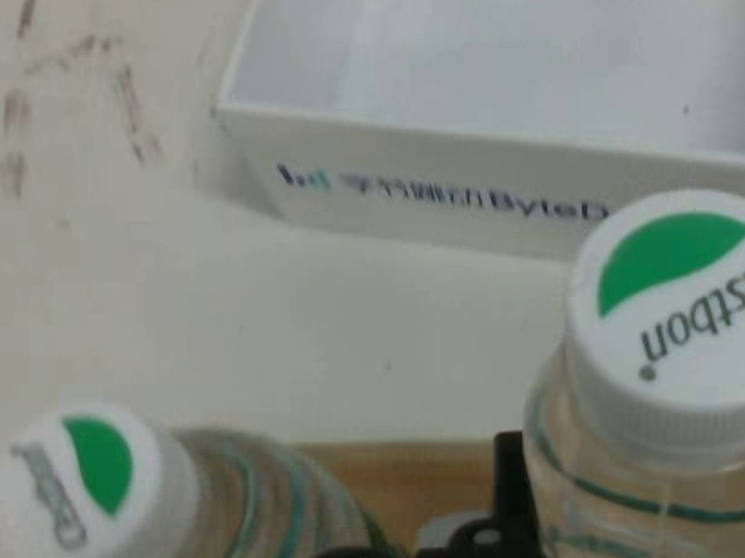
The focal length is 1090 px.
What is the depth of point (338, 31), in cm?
44.3
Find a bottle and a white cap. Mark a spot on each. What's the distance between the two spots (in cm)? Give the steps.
Bottle: at (180, 535), depth ≈ 19.8 cm
White cap: at (96, 490), depth ≈ 18.8 cm
Offset across the image ≈ 1.5 cm
Depth offset = 19.8 - 18.8 = 1.0 cm
Total distance = √(offset across the image² + depth offset²) = √(1.5² + 1.0²) = 1.8 cm
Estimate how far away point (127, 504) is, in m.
0.188
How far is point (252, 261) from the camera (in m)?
0.426
